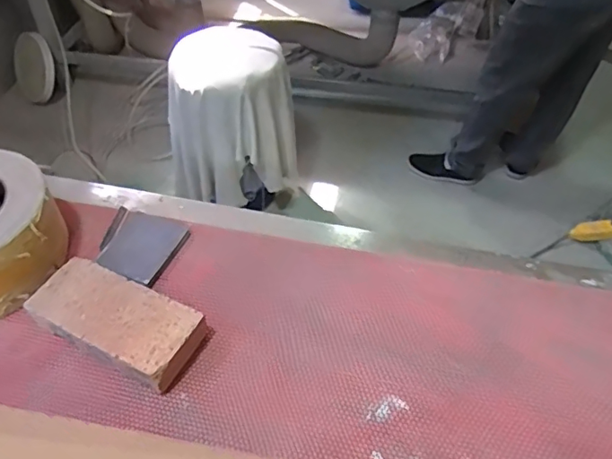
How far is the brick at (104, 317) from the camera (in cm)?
70.8
